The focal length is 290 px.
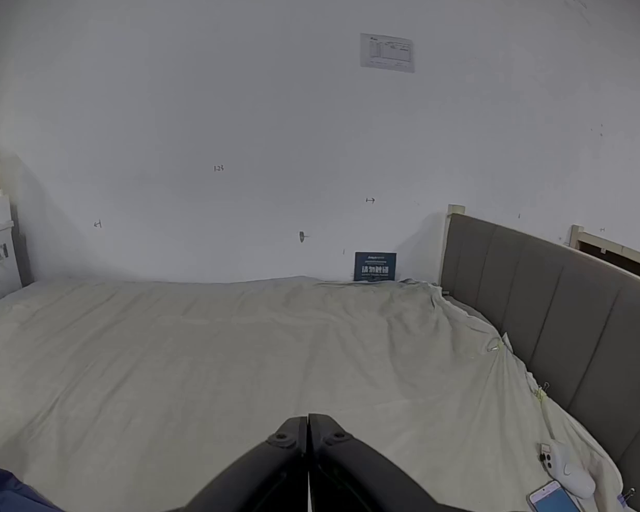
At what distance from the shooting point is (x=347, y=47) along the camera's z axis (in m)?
1.020

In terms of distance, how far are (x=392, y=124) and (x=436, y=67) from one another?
1.139 ft

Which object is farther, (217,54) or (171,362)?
(217,54)

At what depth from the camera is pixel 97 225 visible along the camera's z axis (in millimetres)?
1147

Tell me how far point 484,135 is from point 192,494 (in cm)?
150.5

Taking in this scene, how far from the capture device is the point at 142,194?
1.129 m

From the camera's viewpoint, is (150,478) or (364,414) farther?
(364,414)

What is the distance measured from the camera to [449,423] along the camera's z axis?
0.429 meters

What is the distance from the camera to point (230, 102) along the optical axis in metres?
1.060

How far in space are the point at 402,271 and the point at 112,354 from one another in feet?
3.667

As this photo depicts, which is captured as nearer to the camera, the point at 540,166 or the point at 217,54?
the point at 217,54

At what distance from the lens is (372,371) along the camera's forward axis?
587 millimetres

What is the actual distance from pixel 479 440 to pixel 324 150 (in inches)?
42.02

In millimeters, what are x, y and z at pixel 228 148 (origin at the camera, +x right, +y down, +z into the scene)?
(-361, -437, 1107)

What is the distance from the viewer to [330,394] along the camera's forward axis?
51.9cm

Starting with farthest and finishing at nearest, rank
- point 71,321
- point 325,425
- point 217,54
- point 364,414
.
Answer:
point 217,54
point 71,321
point 364,414
point 325,425

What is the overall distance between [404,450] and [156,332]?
0.681m

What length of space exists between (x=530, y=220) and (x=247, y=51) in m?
1.478

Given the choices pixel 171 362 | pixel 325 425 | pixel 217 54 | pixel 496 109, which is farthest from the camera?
pixel 496 109

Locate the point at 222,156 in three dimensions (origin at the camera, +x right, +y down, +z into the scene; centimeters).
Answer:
(-39.0, -40.8, 111.5)

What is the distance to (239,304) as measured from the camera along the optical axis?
3.042 feet

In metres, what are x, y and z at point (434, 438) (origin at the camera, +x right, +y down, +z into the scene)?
(0.194, 0.297, 0.402)

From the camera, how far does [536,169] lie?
115.1 cm
